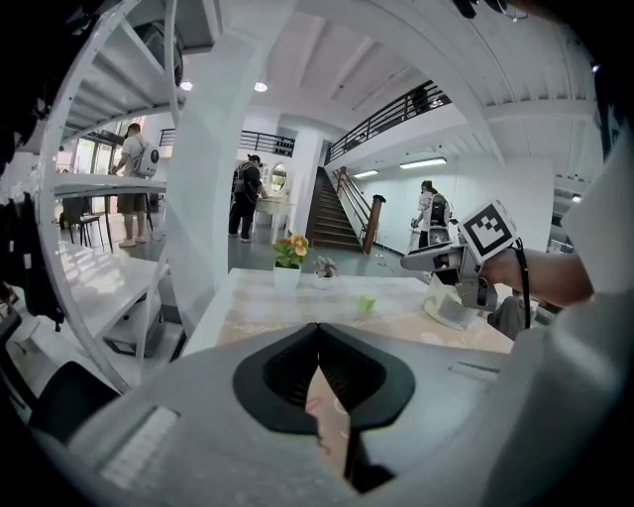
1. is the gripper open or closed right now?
it looks closed, at least at the tips
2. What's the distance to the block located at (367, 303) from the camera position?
Close to 0.35 metres.
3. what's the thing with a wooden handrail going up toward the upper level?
a staircase
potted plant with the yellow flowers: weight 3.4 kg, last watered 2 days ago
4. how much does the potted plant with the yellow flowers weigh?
it weighs 3.4 kg.
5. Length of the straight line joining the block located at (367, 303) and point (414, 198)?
They're about 3.84 metres apart.
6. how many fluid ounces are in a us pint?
there are 16 fluid ounces in a us pint.
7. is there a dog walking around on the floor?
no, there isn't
